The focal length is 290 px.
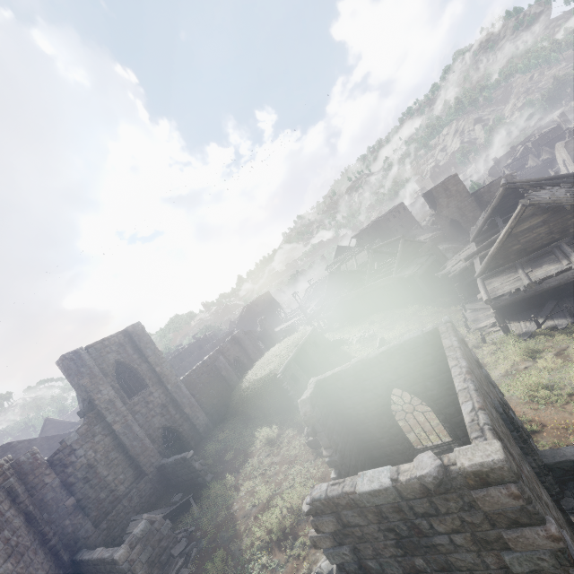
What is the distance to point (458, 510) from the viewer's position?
197 inches

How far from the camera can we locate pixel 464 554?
5.21m

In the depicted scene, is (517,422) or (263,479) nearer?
(517,422)

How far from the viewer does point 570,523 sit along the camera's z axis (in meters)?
6.27

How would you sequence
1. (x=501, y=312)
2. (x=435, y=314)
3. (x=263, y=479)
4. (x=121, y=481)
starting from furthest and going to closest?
1. (x=435, y=314)
2. (x=501, y=312)
3. (x=121, y=481)
4. (x=263, y=479)

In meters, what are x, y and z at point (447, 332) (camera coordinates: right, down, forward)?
(4.99, 1.41, 8.95)

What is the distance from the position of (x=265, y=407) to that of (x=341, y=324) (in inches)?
716

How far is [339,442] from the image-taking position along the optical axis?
10930 mm

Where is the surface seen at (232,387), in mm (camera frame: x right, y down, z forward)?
(-5217, 9701, 27594)

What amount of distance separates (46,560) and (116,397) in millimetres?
8112

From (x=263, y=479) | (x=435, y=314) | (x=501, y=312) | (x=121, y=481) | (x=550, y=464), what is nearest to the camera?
(x=550, y=464)

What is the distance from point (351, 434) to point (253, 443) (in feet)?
33.6

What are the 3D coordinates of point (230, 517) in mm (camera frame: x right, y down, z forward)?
(-2773, 11423, 14195)

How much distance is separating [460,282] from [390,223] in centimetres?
3704

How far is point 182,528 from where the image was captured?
14.6m

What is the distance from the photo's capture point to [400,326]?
25953 millimetres

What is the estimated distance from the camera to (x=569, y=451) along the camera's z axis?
27.1ft

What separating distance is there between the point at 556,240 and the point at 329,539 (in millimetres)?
20146

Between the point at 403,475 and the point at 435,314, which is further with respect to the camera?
the point at 435,314

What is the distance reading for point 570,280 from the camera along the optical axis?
50.2 ft

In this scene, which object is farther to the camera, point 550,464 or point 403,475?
point 550,464

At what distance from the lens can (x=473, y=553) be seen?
5137 millimetres

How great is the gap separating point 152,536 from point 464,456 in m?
14.7
